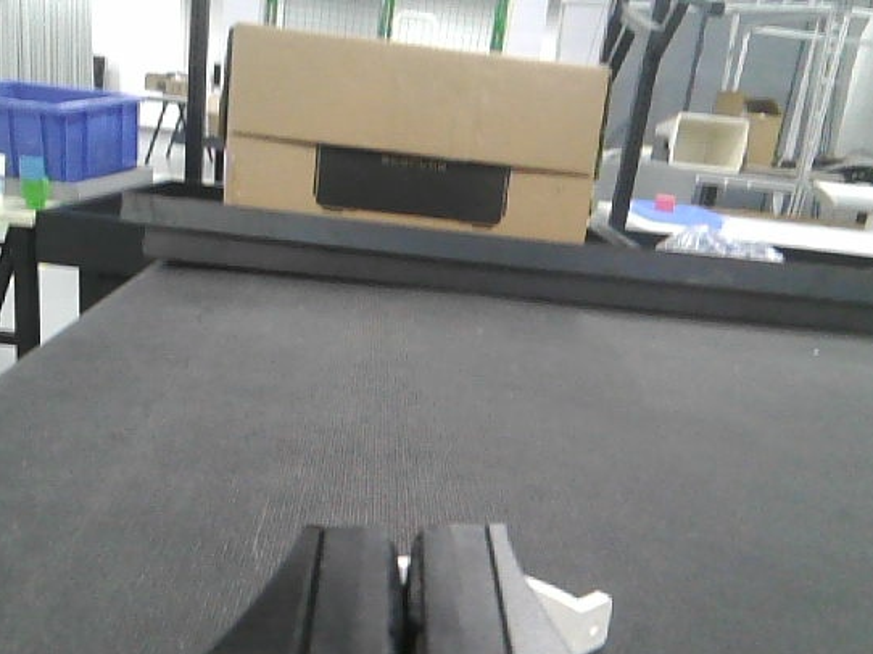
> For a two-finger grasp, how wide is the box at <348, 128>? Use a full sentence.
Measured across, the box at <348, 128> comes to 0.21 m.
> The blue bin is how far from the camera? Use a full sentence.
From the viewpoint of this photo, the blue bin is 1.53 m away.
> What is the maximum extent of the box at <348, 128>? Use a full sentence.
From one end to the other, the box at <348, 128> is roughly 0.45 m.
> Please determine how far apart the box at <348, 128> and the blue bin at <82, 129> are. Use a full sentence.
A straight line from the box at <348, 128> to the blue bin at <82, 129> would be 0.81 m long.
